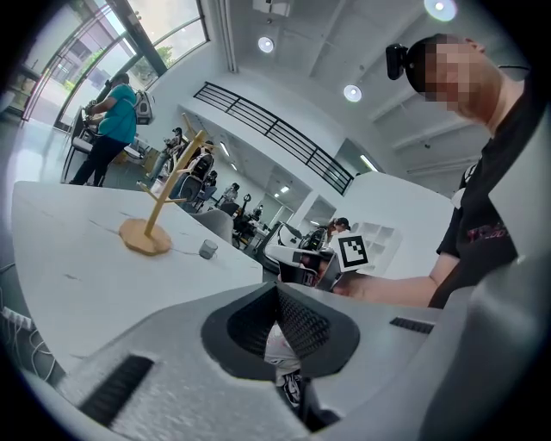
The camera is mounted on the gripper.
Question: Pixel (193, 216) is it farther from camera than the cup near (207, 251)? (yes/no)
Answer: Yes.

Question: If I'm looking through this camera, how far away is pixel (389, 233)?
Answer: Roughly 168 centimeters.

Question: What is the Euclidean distance between pixel (380, 238) and the cup near (207, 251)?
Answer: Roughly 240 centimeters.

Question: Find the depth of pixel (380, 238).
Answer: Roughly 179 centimeters.

Question: what depth is pixel (173, 282) at
Answer: Roughly 24 centimeters.

Question: Is it the case that pixel (274, 137) is closer to the camera than pixel (199, 268)? (yes/no)
Answer: No.

